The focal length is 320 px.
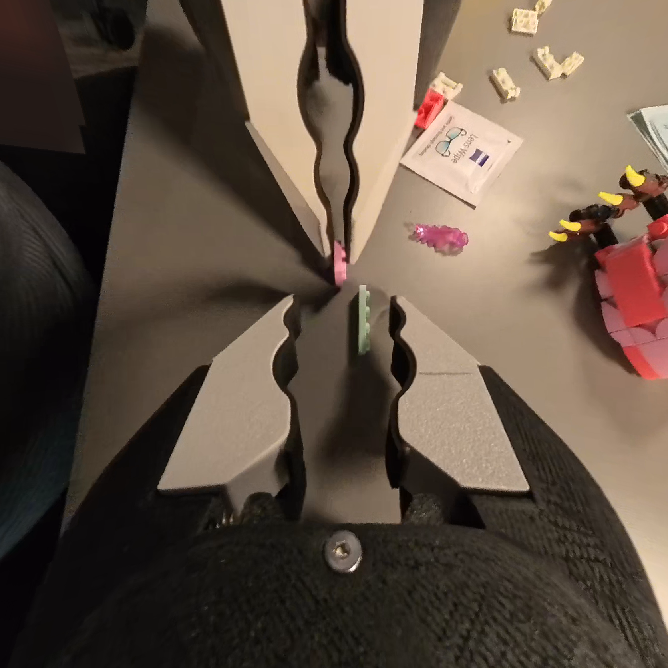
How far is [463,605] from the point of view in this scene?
0.146 ft

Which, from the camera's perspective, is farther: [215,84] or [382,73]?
[215,84]

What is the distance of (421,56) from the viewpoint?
0.343 ft

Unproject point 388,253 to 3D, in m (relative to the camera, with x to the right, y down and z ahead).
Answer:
(0.029, -0.042, 0.164)

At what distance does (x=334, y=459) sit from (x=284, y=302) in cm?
6.9

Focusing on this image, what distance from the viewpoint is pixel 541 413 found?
141 mm

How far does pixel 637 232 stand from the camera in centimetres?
16.6

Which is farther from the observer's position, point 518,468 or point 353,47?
point 353,47

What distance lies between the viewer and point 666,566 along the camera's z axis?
12.4 centimetres

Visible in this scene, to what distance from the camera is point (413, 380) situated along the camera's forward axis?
0.09 m

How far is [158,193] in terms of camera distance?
176mm

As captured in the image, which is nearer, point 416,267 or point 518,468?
point 518,468

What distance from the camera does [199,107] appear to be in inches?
7.54

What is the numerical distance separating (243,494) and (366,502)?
0.273 ft

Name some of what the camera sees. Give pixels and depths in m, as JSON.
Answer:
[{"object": "bench", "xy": [195, 259], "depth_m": 0.165}]

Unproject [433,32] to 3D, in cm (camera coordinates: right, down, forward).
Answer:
(3.3, -9.8, 10.1)

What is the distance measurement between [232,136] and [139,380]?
0.469 feet

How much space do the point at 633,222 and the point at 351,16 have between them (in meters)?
0.18
